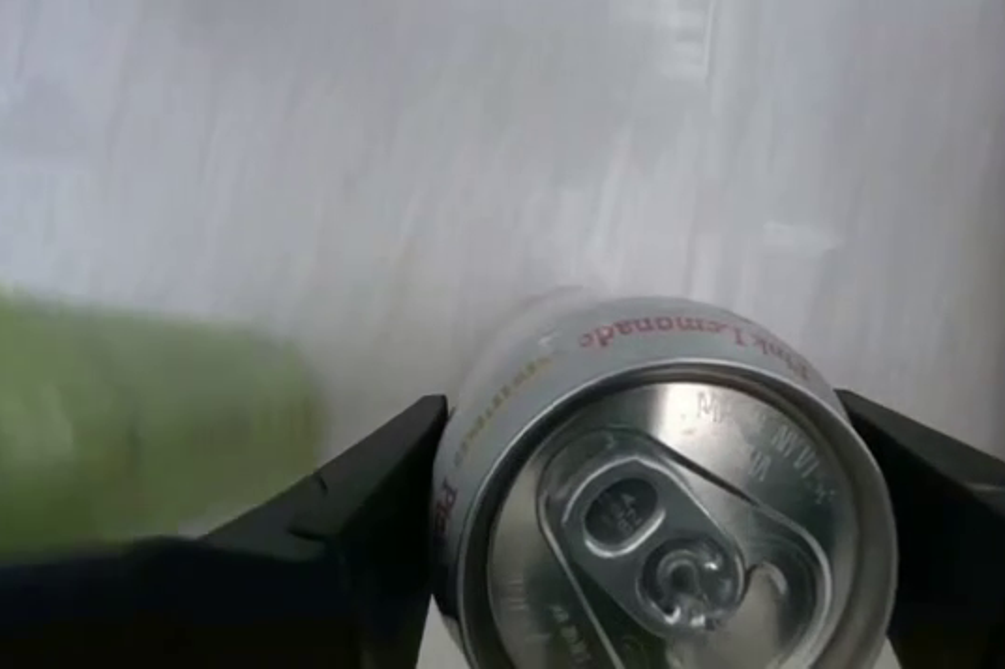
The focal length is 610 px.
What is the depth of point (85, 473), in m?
0.08
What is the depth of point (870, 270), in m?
0.22
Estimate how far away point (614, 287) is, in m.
0.21
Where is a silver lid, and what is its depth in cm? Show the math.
Location: (681, 536)
Edges: (494, 525), (891, 525)
Size in pixels = 891 - 494 = 397 px
Actual size ≈ 5.3 cm
Distance = focal length * actual size / size in pixels = 610 * 5.3 / 397 = 8.1 cm
